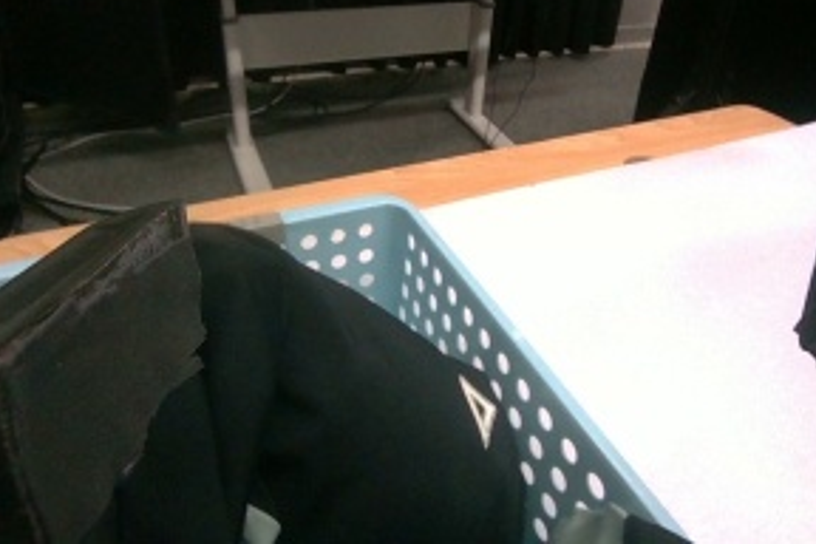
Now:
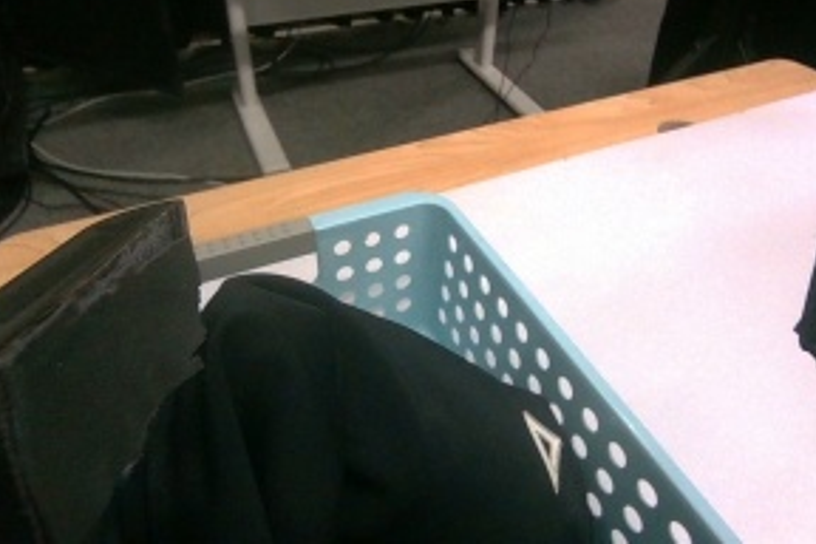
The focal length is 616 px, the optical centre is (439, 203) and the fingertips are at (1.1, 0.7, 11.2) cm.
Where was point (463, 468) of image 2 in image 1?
[392, 404]
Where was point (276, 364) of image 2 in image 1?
[224, 281]
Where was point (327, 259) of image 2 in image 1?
[295, 251]
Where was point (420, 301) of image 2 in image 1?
[383, 299]
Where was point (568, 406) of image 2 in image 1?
[505, 380]
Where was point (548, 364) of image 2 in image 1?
[489, 343]
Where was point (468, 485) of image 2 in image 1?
[397, 420]
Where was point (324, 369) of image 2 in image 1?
[270, 303]
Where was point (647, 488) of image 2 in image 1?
[569, 446]
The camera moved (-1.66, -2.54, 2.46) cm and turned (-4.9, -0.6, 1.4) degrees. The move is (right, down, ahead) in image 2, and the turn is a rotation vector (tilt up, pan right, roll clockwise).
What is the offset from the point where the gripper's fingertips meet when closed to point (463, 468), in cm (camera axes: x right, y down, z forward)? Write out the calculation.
Match in image 1: (392, 404)
Lens distortion: small
Without the rotation = (392, 404) rotated by (4.9, 0.6, -1.4) degrees = (404, 348)
Parallax in y = 348 - 468 = -120 px
Pixels from centre = 348 - 203 = 145 px
Depth = (focal length × move down - pixels from centre × move ahead) / parallax = (616 × (-2.54) - 145 × 2.46) / (-120) = (-1564.64 - 356.7) / (-120) = -1921.34 / (-120) = 16.0 cm
Right of the camera = (x - centre x) × depth / focal length = (463 - 439) × 16.0 / 616 = 0.6 cm
Down from the camera = (y - centre y) × depth / focal length = (468 - 203) × 16.0 / 616 = 6.9 cm
Offset = (right, down, depth) - fingertips = (0.6, 6.9, 16.0) - (1.1, 0.7, 11.2) = (-0.5, 6.2, 4.8) cm
Would the fingertips close on that exact spot? no
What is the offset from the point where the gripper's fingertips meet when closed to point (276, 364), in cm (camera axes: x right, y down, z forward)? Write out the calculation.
Match in image 1: (224, 281)
Lens distortion: small
Without the rotation = (224, 281) rotated by (4.9, 0.6, -1.4) degrees = (234, 233)
Parallax in y = 233 - 364 = -131 px
Pixels from centre = 233 - 203 = 30 px
Depth = (focal length × move down - pixels from centre × move ahead) / parallax = (616 × (-2.54) - 30 × 2.46) / (-131) = (-1564.64 - 73.8) / (-131) = -1638.44 / (-131) = 12.5 cm
Right of the camera = (x - centre x) × depth / focal length = (276 - 439) × 12.5 / 616 = -3.3 cm
Down from the camera = (y - centre y) × depth / focal length = (364 - 203) × 12.5 / 616 = 3.3 cm
Offset = (right, down, depth) - fingertips = (-3.3, 3.3, 12.5) - (1.1, 0.7, 11.2) = (-4.4, 2.6, 1.3) cm
Would the fingertips close on that exact spot? no
